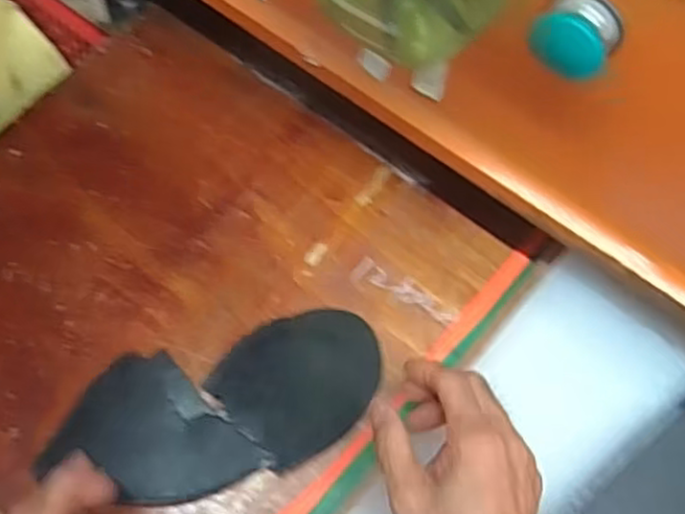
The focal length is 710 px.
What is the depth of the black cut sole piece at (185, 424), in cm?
52.2
